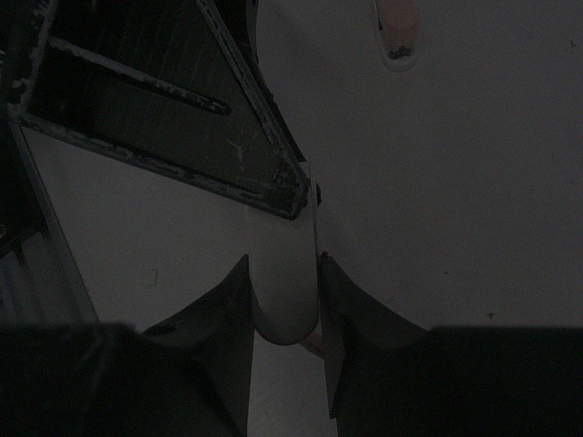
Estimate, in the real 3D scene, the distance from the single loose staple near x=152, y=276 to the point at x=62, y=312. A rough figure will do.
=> 8 cm
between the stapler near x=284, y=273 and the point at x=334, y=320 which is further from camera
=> the stapler near x=284, y=273
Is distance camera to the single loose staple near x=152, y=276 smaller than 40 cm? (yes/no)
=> yes
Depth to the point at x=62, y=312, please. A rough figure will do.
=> 28 cm
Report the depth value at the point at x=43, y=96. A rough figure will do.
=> 9 cm
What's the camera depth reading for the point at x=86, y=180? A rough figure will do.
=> 32 cm
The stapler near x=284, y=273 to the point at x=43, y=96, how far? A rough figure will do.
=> 9 cm
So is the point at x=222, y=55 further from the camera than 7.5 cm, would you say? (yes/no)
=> yes
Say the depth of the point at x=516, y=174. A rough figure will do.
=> 24 cm
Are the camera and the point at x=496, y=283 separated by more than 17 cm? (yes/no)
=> yes
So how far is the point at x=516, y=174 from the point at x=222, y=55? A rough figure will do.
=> 22 cm
